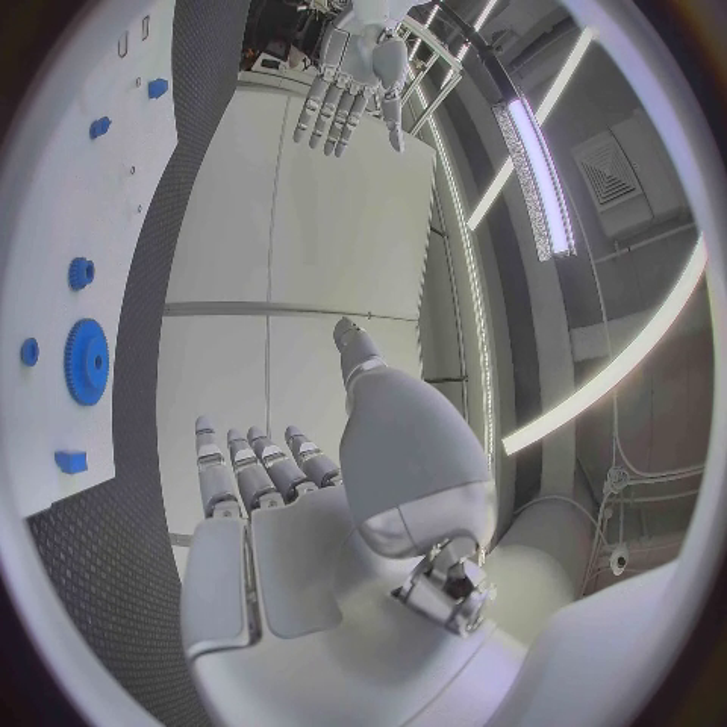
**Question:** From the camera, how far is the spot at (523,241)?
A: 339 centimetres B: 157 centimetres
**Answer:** B

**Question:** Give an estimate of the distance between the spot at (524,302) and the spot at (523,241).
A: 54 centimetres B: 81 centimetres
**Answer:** A

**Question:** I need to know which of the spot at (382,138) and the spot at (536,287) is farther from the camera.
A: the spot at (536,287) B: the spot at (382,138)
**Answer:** A

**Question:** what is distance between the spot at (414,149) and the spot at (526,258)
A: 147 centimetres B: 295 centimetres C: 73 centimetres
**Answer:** A

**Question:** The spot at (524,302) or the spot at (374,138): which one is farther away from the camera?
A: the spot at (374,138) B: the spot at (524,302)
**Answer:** B

